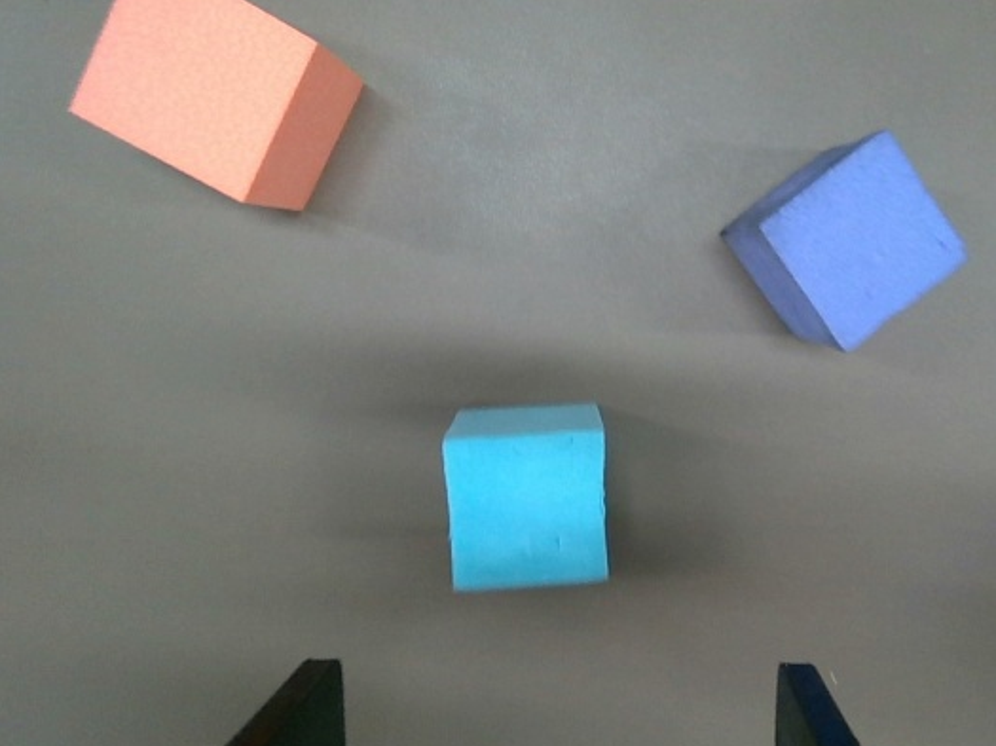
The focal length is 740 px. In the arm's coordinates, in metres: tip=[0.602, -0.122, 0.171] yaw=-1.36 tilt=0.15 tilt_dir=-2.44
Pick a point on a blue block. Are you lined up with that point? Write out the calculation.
Blue block: at (524, 464)
Where the gripper would land: (559, 500)
Gap right in the picture ≈ -0.012 m
Gap up in the picture ≈ 0.014 m
Picture right, in the arm's axes = (cos(yaw), sin(yaw)) = (cos(-1.36), sin(-1.36)) = (0.209, -0.978)
Picture up, in the arm's axes = (-sin(yaw), cos(yaw)) = (0.978, 0.209)
Move = gap right * picture right + gap up * picture up = -0.012 * (0.209, -0.978) + 0.014 * (0.978, 0.209) = (0.011, 0.015) m
Target = tip + move = (0.602, -0.122) + (0.011, 0.015) = (0.613, -0.107) m
Distance to move = sqrt(0.011^2 + 0.015^2) = 0.019 m
Lined up (within 0.02 m)? 0.019 < 0.02, so yes
